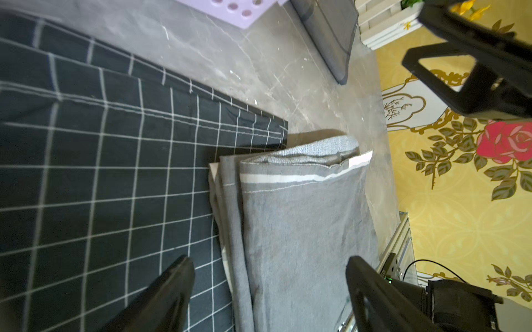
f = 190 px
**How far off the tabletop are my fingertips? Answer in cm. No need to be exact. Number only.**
7

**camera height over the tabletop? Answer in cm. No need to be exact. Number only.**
14

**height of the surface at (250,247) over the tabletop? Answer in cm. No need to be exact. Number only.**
2

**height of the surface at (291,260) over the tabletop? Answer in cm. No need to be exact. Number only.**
2

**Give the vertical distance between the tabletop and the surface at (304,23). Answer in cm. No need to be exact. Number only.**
0

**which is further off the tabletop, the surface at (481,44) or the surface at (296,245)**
surface at (481,44)

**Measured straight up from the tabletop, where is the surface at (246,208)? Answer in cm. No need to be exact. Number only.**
2

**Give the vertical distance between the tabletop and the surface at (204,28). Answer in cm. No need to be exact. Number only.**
0

